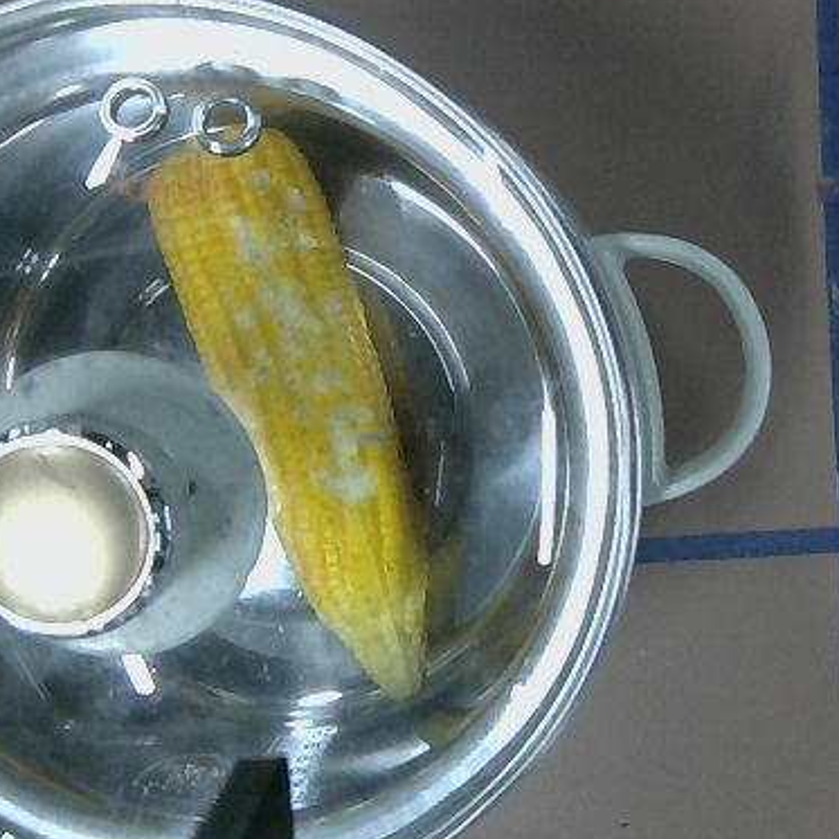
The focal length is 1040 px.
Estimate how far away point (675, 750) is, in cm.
40.4
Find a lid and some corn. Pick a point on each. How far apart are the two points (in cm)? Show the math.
Lid: at (39, 727), depth ≈ 30.9 cm
Corn: at (244, 228), depth ≈ 30.2 cm
Gap in the image plane ≈ 16.0 cm
Depth gap = 30.9 − 30.2 = 0.7 cm
Total distance = √(gap in the image plane² + depth gap²) = √(16.0² + 0.7²) = 16.0 cm
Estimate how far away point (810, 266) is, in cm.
38.4
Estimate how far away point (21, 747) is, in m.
0.30
